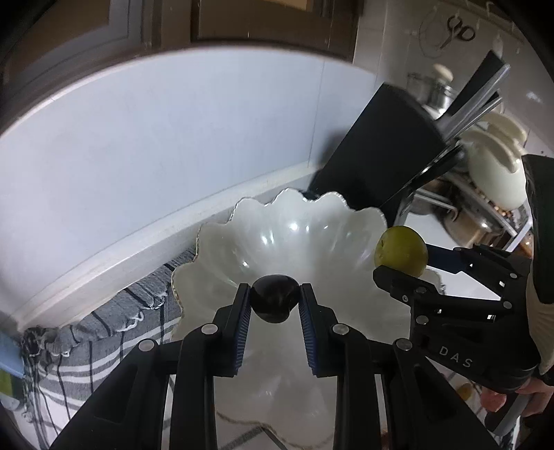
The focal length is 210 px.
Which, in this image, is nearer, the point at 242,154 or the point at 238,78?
the point at 238,78

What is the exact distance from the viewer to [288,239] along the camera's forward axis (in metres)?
0.28

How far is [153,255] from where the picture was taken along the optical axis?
0.788ft

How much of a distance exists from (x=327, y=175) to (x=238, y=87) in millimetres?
192

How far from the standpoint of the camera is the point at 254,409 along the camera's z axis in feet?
0.46

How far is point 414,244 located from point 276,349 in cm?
16.3

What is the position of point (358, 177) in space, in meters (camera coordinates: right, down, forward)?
(0.118, -0.081, 0.275)

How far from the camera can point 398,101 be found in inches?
6.95

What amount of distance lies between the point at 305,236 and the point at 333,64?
0.911ft

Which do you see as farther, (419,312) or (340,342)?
(419,312)

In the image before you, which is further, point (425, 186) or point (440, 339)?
point (425, 186)

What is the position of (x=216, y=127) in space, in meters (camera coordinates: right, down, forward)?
(-0.065, -0.122, 0.214)

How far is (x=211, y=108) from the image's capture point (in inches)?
7.60

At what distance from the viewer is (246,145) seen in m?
0.26

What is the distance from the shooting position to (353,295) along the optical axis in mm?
244

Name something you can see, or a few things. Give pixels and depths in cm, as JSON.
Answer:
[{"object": "dark plum", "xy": [275, 302], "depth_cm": 10.8}, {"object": "white bowl", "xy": [294, 238], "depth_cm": 28.1}]

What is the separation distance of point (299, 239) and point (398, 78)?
1.489 ft

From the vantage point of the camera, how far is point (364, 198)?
28.2cm
